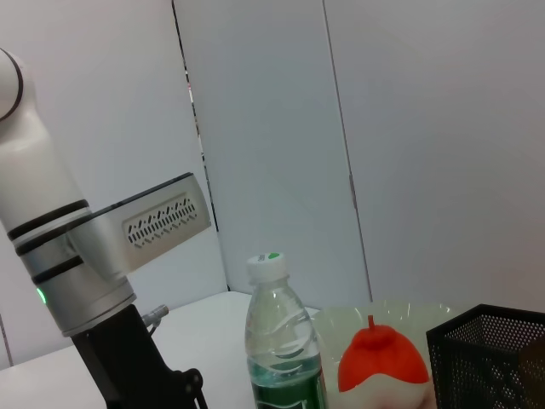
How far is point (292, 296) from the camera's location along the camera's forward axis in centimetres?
41.6

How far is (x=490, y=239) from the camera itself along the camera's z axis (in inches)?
22.04

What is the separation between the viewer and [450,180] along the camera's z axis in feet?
1.904

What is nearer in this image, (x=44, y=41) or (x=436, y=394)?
(x=436, y=394)

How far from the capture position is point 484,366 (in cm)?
34.5

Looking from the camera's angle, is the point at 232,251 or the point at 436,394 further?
the point at 232,251

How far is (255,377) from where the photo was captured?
1.345ft

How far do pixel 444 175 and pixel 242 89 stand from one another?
1.320 feet

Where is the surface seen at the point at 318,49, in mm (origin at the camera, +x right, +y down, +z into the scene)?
(55, -210, 697)

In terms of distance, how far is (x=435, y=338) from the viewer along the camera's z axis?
37.3 centimetres

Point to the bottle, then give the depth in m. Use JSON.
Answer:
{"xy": [276, 341], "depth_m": 0.401}

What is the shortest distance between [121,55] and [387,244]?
0.579 m

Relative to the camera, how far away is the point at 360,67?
2.121 ft

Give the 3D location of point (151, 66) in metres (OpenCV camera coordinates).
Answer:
(-0.233, -0.257, 0.951)

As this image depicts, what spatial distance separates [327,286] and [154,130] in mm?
434

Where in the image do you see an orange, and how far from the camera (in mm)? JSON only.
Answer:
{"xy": [383, 357], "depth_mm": 486}

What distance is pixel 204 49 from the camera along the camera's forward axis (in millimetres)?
923

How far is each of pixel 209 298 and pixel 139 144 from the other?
1.062ft

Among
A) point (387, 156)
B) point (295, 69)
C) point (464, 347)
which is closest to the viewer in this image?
point (464, 347)
